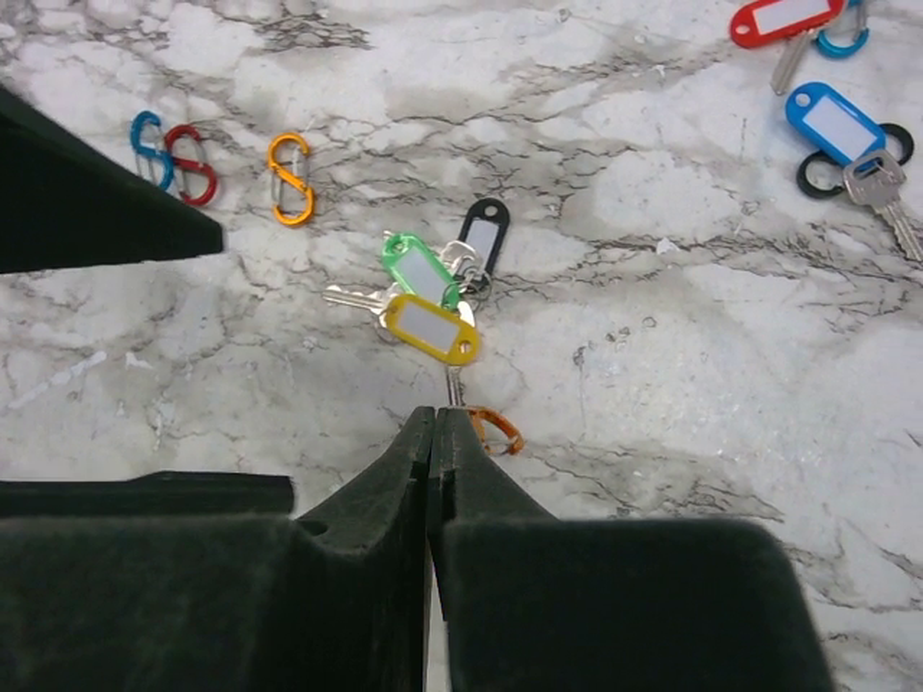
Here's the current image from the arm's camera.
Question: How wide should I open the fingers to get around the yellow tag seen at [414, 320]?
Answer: 21 mm.

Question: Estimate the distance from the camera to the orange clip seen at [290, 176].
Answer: 294 mm.

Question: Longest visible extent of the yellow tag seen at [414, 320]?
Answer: 49 mm.

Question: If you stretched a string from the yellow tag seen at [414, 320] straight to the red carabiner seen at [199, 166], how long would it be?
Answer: 147 mm.

